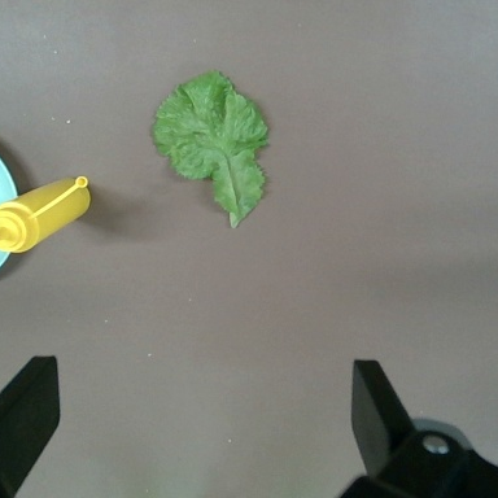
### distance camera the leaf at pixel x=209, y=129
54.6 cm

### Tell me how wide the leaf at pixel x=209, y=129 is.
13.9 cm

